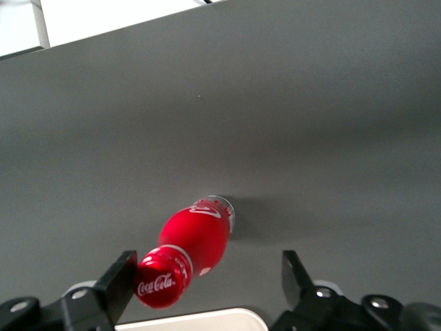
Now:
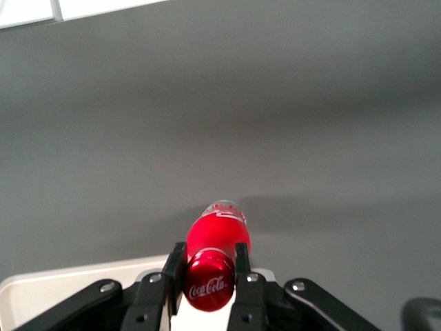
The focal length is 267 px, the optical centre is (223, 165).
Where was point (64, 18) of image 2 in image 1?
[51, 46]
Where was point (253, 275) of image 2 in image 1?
on the gripper
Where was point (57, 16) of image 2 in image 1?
[44, 45]
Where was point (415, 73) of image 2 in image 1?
out of view
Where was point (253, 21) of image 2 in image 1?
[258, 34]
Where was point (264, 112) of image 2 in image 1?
[277, 137]
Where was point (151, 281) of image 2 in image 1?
on the gripper
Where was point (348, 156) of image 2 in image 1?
[383, 186]
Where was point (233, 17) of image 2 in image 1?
[235, 31]
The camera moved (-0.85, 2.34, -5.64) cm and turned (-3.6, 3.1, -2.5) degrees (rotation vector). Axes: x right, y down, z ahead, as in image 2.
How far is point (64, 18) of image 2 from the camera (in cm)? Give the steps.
In image 1: (51, 46)
Lens distortion: small
Corrected for the turn = (51, 46) rotated by (3.6, -3.1, 2.5) degrees = (30, 12)
Disparity in x = 30 - 64 = -34 px
Pixels from centre = 30 - 223 = -193 px
Depth = (focal length * move right - pixels from centre * move ahead) / disparity = (267 * (-0.85) - (-193) * (-5.64)) / (-34) = (-226.95 - 1088.52) / (-34) = -1315.47 / (-34) = 38.7 cm
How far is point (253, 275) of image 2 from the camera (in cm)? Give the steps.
In image 1: it moves with the camera, so can't triangulate
Depth by eye ~ 10.9 cm
